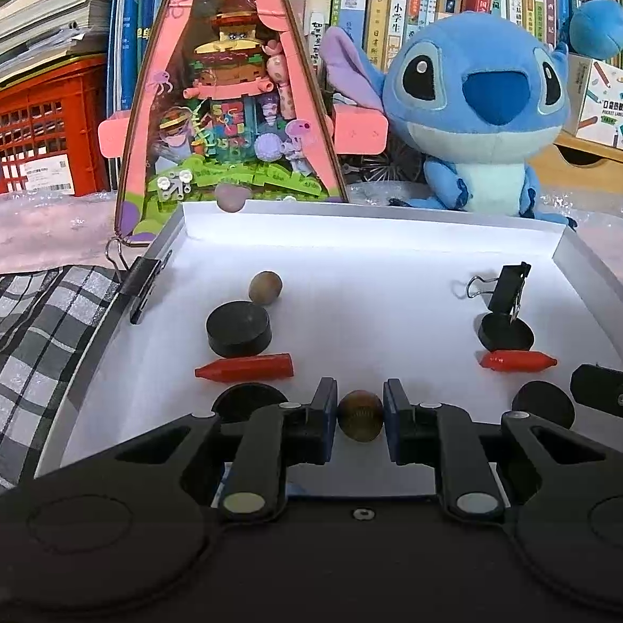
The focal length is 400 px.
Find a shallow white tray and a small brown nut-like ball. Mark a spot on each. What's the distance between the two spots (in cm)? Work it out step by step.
Shallow white tray: at (372, 305), depth ≈ 22.9 cm
Small brown nut-like ball: at (358, 416), depth ≈ 13.7 cm
Difference across the image ≈ 3.7 cm
Depth difference = 22.9 − 13.7 = 9.2 cm
Total distance = √(difference across the image² + depth difference²) = √(3.7² + 9.2²) = 9.9 cm
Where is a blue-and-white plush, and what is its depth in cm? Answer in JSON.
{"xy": [473, 91], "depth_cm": 23.5}
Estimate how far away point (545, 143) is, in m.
0.273
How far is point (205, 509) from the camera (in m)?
0.055
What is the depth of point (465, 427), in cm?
8.7
